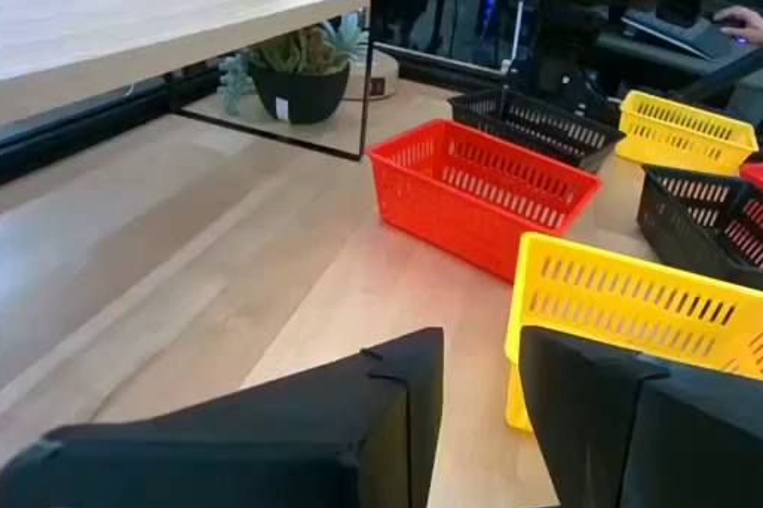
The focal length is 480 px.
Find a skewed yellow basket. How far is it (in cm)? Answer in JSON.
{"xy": [679, 135], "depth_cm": 58.9}
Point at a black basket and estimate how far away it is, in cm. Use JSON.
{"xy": [716, 202], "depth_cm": 46.2}
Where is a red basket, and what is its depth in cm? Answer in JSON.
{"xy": [527, 193], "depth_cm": 42.3}
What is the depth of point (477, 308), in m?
0.32
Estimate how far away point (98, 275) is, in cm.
28.4
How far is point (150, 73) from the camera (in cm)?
18.5
